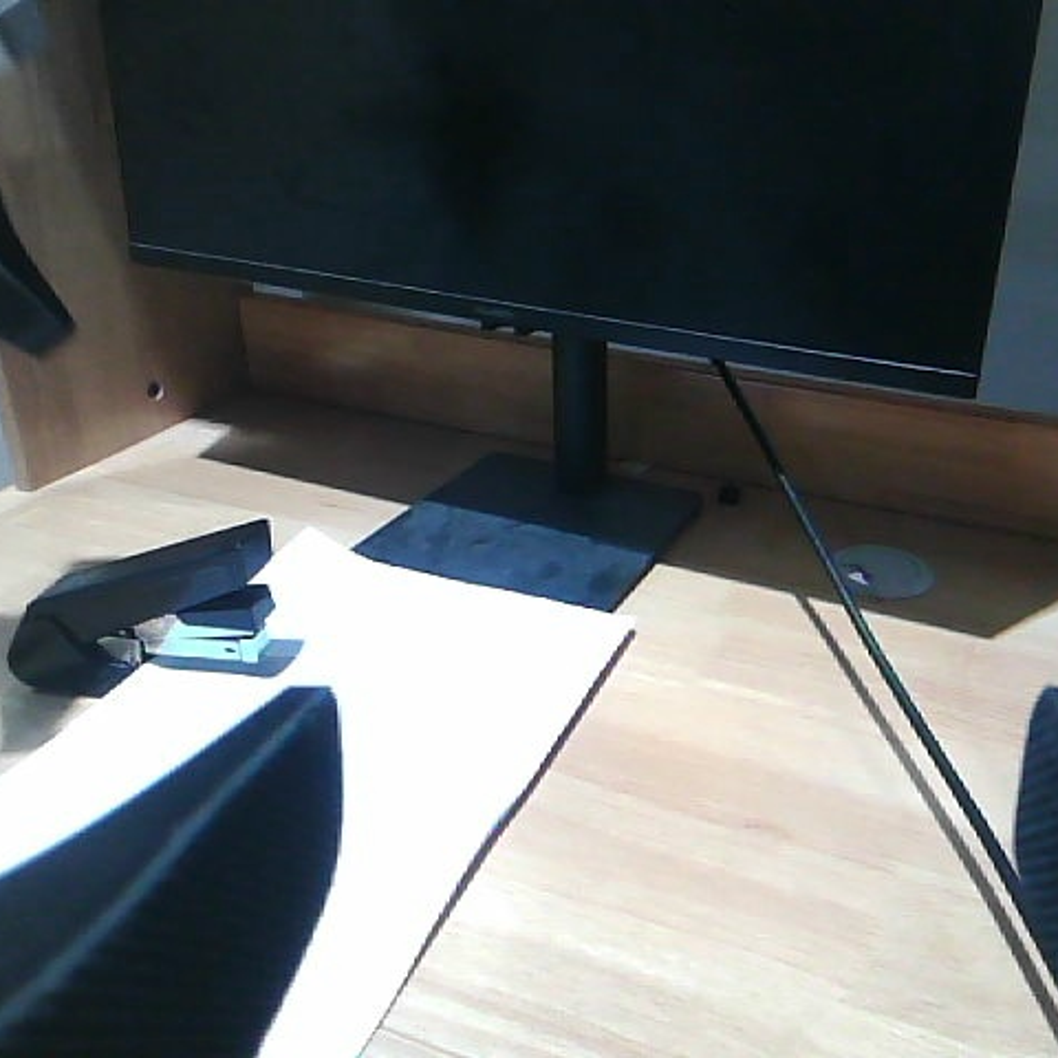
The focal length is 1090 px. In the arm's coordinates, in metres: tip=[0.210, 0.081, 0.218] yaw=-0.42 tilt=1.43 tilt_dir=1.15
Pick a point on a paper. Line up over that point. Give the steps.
Paper: at (457, 682)
Spot straight below the gripper: below the image
Error right in the image ~ -0.103 m
Error up in the image ~ 0.346 m
Image right, in the arm's axes = (cos(yaw), sin(yaw)) = (cos(-0.42), sin(-0.42)) = (0.913, -0.408)
Image up, in the arm's axes = (-sin(yaw), cos(yaw)) = (0.408, 0.913)
Move = error right * image right + error up * image up = -0.103 * (0.913, -0.408) + 0.346 * (0.408, 0.913) = (0.047, 0.358) m
Goal = tip + move = (0.210, 0.081) + (0.047, 0.358) = (0.257, 0.439) m
Distance to move = sqrt(0.047**2 + 0.358**2) = 0.361 m
Lined up already (within 0.02 m)? 0.361 >= 0.02, so no
